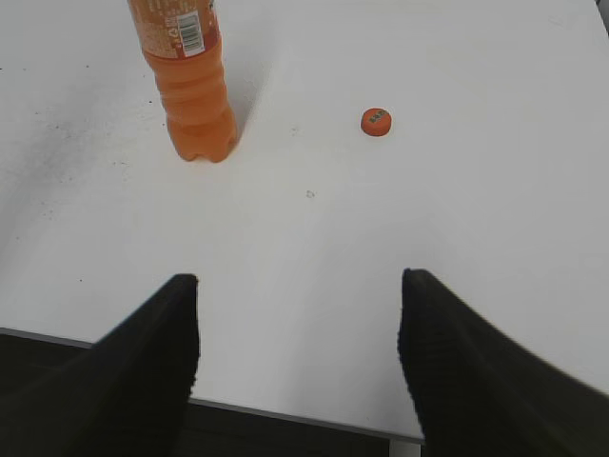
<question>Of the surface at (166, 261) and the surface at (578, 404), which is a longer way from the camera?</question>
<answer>The surface at (166, 261) lies farther out.</answer>
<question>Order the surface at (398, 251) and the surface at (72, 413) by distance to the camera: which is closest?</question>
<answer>The closer one is the surface at (72, 413).</answer>
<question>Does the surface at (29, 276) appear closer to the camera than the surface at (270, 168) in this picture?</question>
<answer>yep</answer>
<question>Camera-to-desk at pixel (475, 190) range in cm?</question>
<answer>Maybe 43.8 centimetres.</answer>
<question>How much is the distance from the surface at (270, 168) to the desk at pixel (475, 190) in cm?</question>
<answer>About 19.3 centimetres, straight-line.</answer>
